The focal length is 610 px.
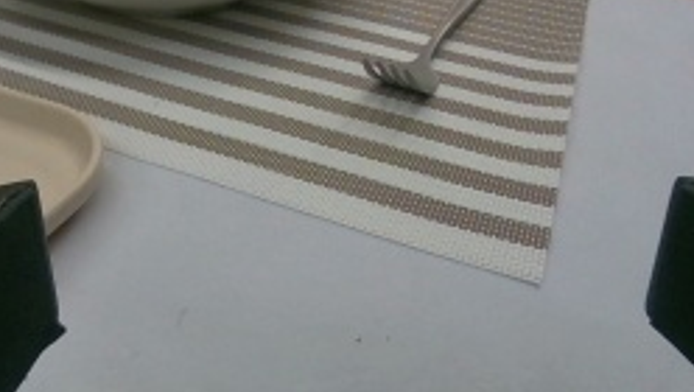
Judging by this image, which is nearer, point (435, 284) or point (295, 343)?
point (295, 343)

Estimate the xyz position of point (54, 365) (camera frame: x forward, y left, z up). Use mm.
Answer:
(143, 72, -42)

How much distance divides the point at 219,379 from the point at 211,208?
6.4cm

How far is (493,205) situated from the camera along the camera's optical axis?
8.09 inches

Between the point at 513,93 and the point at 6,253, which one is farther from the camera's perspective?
the point at 513,93

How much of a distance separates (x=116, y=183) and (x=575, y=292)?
0.15 meters

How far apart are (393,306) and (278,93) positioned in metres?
0.12

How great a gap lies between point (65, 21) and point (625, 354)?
27.1 centimetres

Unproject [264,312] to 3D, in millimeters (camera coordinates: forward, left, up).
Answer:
(163, 23, -31)

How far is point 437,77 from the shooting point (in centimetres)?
26.9

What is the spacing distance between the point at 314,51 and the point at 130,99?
90mm

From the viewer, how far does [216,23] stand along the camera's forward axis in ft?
0.98

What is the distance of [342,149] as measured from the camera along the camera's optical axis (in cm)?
22.4

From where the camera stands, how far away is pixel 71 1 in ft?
0.99

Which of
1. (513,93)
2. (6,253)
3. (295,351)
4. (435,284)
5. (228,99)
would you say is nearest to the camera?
(6,253)

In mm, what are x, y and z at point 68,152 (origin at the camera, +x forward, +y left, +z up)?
(198, 93, 15)

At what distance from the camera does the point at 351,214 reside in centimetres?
19.6

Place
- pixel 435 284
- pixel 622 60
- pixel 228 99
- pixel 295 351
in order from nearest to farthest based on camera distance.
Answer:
pixel 295 351
pixel 435 284
pixel 228 99
pixel 622 60

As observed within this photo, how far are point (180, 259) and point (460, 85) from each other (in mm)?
151

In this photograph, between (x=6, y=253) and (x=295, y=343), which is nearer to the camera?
(x=6, y=253)

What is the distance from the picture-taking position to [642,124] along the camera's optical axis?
257 mm

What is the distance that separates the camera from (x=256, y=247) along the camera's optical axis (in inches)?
7.13

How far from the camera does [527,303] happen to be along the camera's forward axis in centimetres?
17.3
